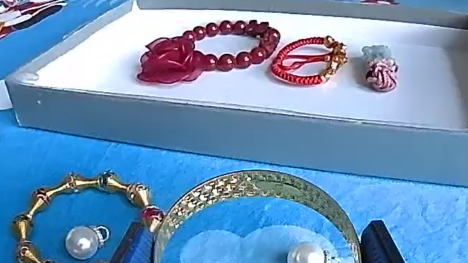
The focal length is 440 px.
Input: When you look at this photo, can you tell me which of the two, the small charm @ column 382, row 70 or the pearl bead @ column 303, row 259, is positioned farther away from the camera that took it?
Output: The small charm
Input: Checking: how far is the shallow grey cardboard tray from my camera right now? Roughly is fine.
Output: 199 mm
Input: Does the red fabric rose measure wider than 30 mm across?
Output: Yep
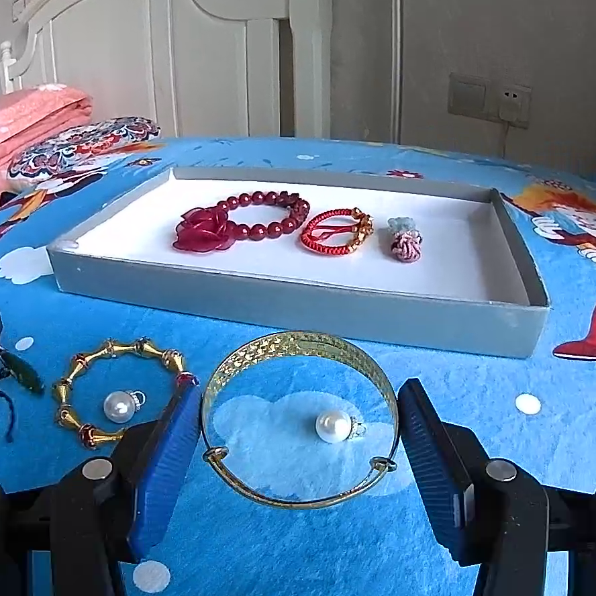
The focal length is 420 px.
Input: When you look at this photo, can you tell me which of the two, the pearl @ column 332, row 424 or the red fabric rose @ column 205, row 230, is positioned farther away from the camera that took it?
Output: The red fabric rose
Input: Checking: how far is the shallow grey cardboard tray from my camera right now? Roughly is fine.
Output: 187 mm
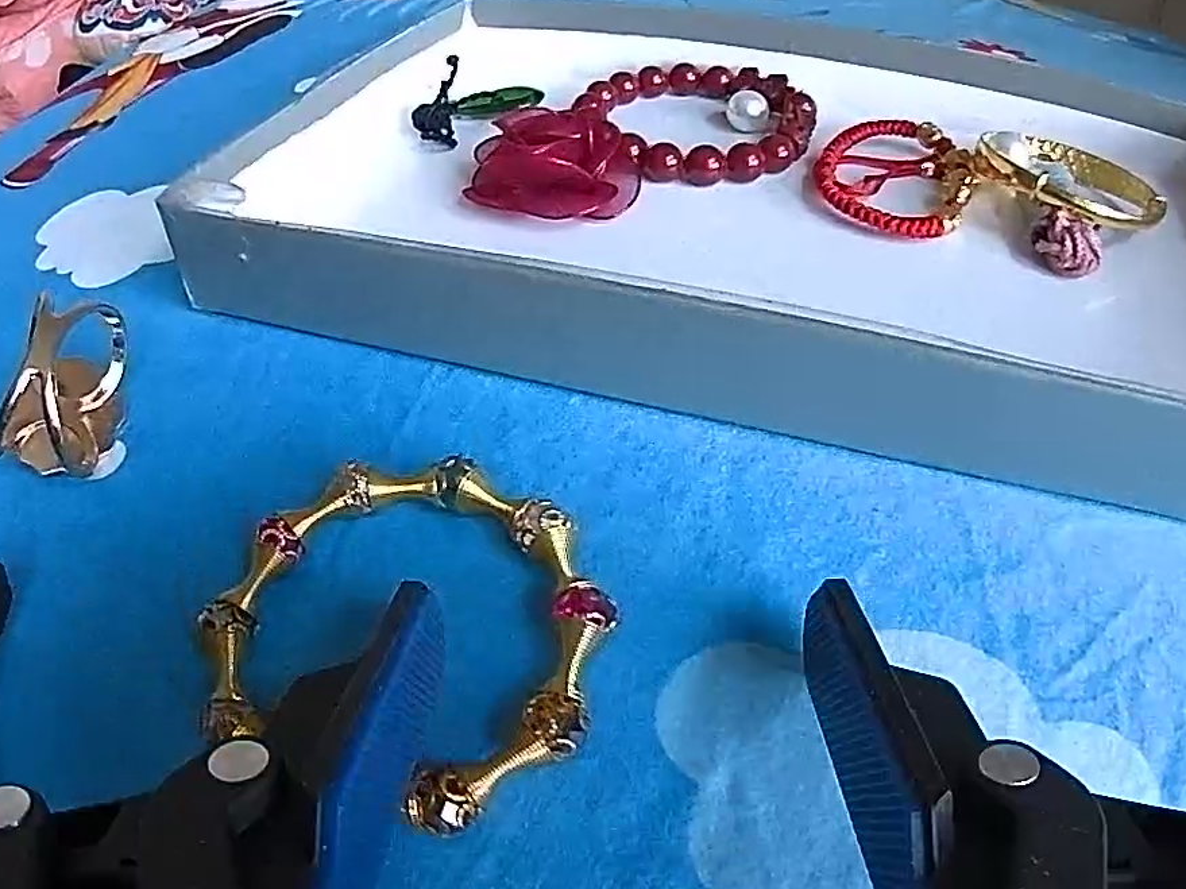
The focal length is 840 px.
Input: Checking: how far is the red flower @ column 545, row 162 from my camera right now? Roughly is fine.
Output: 211 mm
